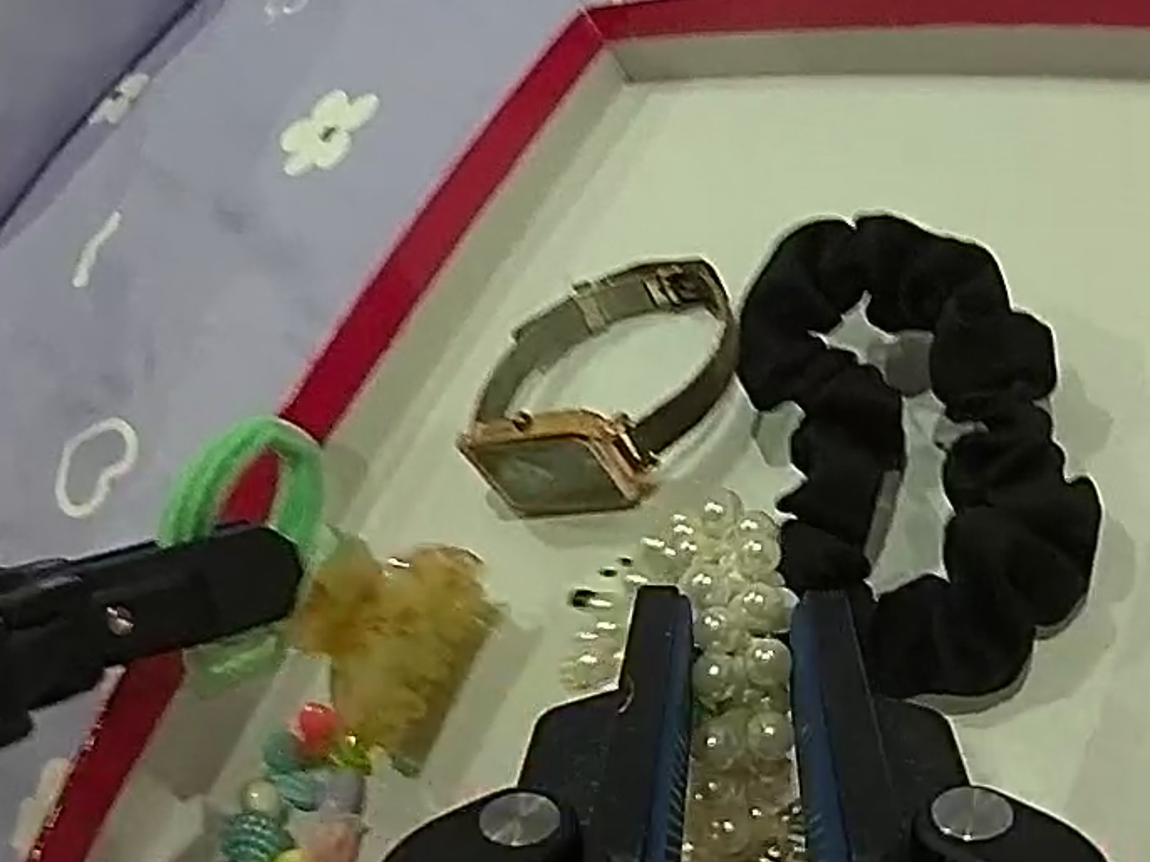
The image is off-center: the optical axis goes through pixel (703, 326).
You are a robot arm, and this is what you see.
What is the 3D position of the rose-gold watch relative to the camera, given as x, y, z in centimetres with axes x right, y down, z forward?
(-3.7, 2.2, 20.1)

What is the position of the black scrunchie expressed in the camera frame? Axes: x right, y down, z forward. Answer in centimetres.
(4.4, 3.0, 15.0)

